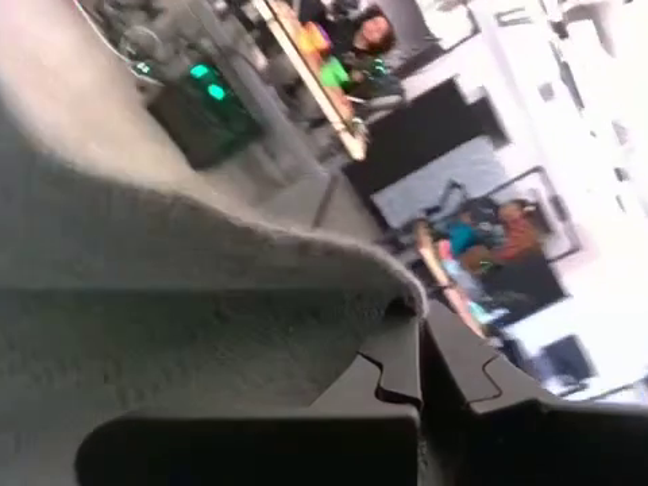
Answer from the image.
Input: Tell me which of the point at 118,105 and the point at 459,139 sits nearer to the lens.
Output: point at 118,105
Input: how far is it the point at 459,139 to the point at 49,99
[m] Just the number.
Output: 3.08
Input: Compute the depth of the point at 404,135 in camera coordinates. [m] Just the number.
Output: 3.99
Input: How far away from the viewer does the point at 49,99 sit in m? Just the number.
Output: 2.08
Input: How far away does the point at 542,313 sit from the point where this was shot in m? Just the number.
Output: 3.89
Input: Tell me how far into the scene the point at 385,96 sits, measured from the camera. [m] Just the number.
Output: 3.65
Input: How far does the point at 496,197 lie from the point of view of this shot in m? Just the number.
Output: 3.91
Input: How far do you reckon the point at 496,197 is from the point at 385,96 in m? Just the number.
Output: 1.37
